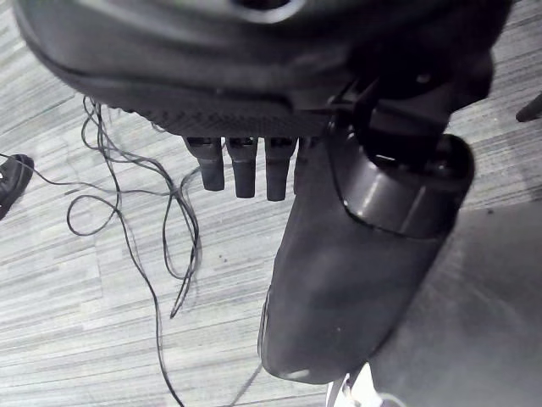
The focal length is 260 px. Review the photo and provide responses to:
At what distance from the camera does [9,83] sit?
915mm

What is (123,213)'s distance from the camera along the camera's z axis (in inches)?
29.04

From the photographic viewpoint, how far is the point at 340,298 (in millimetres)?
86

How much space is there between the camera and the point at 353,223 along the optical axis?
7.0 centimetres

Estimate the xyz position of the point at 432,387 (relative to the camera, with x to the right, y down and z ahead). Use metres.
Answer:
(0.094, 0.110, 0.160)

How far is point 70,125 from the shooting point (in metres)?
0.818

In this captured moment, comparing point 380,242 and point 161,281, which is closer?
point 380,242

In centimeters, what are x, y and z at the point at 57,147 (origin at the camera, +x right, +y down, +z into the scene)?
(-73.0, -21.2, 82.4)

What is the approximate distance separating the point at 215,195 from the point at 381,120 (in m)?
0.646

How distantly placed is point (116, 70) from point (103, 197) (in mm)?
871

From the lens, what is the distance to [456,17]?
0.048 m

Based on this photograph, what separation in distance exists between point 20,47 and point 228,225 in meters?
1.087

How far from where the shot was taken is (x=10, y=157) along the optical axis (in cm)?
83.4

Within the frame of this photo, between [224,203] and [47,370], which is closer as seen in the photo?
[224,203]

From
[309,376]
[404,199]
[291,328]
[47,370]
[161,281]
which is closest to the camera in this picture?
[404,199]

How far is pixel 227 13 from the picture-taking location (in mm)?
40

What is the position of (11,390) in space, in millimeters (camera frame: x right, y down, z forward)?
(-870, 568, 785)

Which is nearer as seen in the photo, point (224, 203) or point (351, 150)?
point (351, 150)

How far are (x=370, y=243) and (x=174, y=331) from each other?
732mm

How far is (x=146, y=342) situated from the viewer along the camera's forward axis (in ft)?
2.241

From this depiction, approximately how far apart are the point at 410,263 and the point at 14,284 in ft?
3.902

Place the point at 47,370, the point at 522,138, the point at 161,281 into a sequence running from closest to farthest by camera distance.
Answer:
the point at 522,138
the point at 161,281
the point at 47,370

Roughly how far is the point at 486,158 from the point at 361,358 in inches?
22.10
